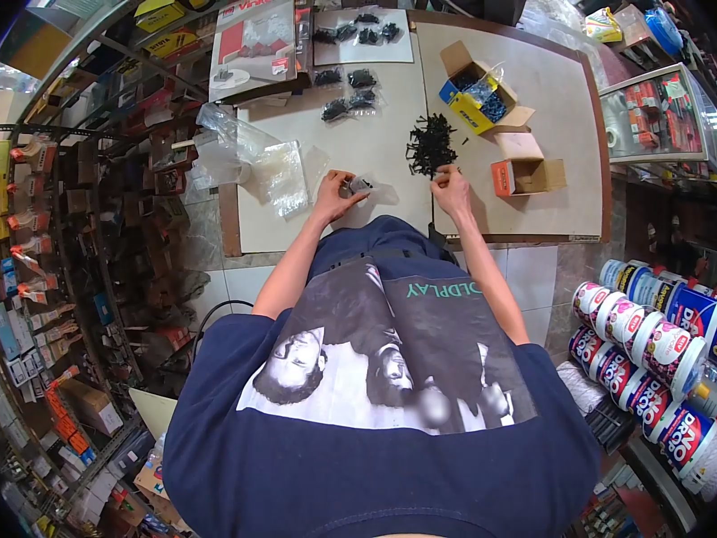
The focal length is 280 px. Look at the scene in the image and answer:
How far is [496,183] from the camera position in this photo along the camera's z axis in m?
0.589

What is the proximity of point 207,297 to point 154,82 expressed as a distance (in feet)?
4.084

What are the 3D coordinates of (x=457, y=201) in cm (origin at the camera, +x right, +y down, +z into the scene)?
(18.8, -12.8, 49.3)

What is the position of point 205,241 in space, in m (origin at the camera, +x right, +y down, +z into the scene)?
(-0.889, -0.159, 1.426)

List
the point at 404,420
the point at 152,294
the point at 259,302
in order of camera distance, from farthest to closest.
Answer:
1. the point at 152,294
2. the point at 259,302
3. the point at 404,420

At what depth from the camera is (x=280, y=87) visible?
493 millimetres

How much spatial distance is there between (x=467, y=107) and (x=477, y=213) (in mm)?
258

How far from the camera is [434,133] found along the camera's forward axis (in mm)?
578

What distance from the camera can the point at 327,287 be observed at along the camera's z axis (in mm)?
298

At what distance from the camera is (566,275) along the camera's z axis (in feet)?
4.705

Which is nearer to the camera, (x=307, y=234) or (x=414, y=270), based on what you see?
(x=414, y=270)

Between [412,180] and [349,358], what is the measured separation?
1.636ft

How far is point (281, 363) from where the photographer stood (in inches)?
8.15

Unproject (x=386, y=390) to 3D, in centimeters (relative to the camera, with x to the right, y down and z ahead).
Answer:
(2.0, 8.6, 18.2)

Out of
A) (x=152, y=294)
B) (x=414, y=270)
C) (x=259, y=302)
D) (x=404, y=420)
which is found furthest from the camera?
(x=152, y=294)

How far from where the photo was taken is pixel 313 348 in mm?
226

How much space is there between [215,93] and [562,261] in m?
1.882

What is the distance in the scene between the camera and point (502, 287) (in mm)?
413

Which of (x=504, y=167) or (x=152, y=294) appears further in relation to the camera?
(x=152, y=294)

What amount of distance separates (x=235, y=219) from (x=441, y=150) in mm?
529

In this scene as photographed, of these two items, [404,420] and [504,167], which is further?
[504,167]

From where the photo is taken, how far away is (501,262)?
1.426 meters

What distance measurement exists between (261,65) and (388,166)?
0.379 meters
